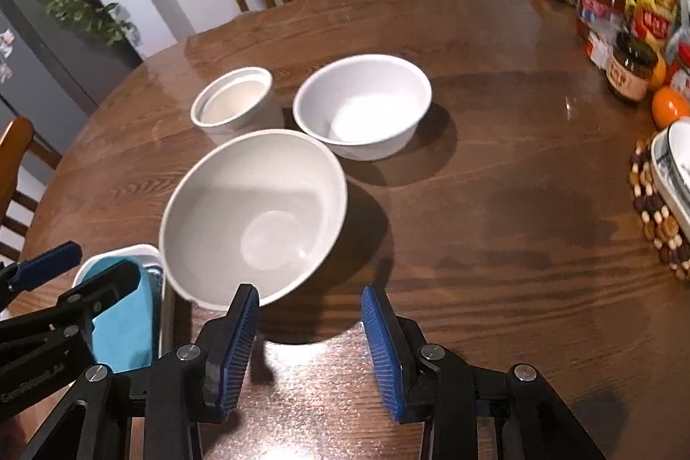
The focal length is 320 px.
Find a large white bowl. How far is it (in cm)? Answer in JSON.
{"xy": [258, 213], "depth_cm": 26.6}
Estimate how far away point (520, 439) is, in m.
0.045
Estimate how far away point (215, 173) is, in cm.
25.4
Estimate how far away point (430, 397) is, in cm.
6.5
